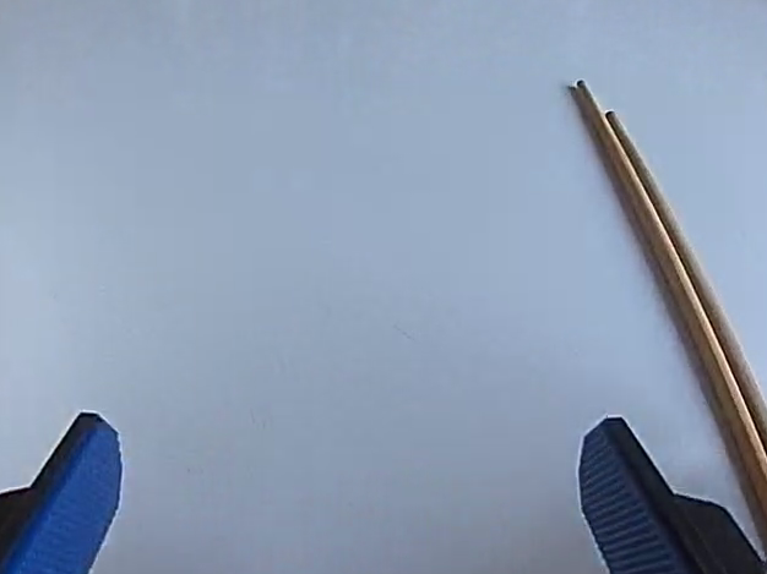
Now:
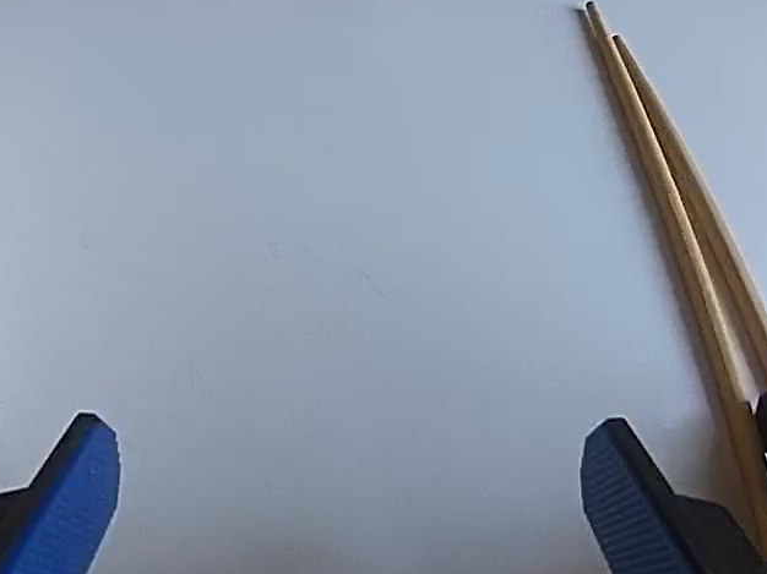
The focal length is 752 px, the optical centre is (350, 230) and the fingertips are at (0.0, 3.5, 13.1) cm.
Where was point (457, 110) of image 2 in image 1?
[471, 182]
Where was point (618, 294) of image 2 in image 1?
[620, 344]
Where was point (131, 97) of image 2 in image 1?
[182, 168]
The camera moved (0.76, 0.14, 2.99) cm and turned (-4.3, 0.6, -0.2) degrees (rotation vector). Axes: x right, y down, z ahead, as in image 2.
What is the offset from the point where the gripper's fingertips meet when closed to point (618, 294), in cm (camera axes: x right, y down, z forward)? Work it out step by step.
Same point in image 1: (620, 344)
Lens distortion: too large to triangulate
Depth ≈ 19.8 cm
Right of the camera ≈ 7.4 cm
Down from the camera ≈ 1.8 cm
Offset = (right, down, depth) − fingertips = (7.4, 1.8, 19.8) − (0.0, 3.5, 13.1) = (7.4, -1.7, 6.7) cm
Between the fingers? no
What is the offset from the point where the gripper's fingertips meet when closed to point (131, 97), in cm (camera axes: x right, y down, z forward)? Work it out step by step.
Same point in image 1: (182, 168)
Lens distortion: too large to triangulate
Depth ≈ 22.1 cm
Right of the camera ≈ -6.7 cm
Down from the camera ≈ -4.1 cm
Offset = (right, down, depth) − fingertips = (-6.7, -4.1, 22.1) − (0.0, 3.5, 13.1) = (-6.7, -7.6, 9.0) cm
Between the fingers? no
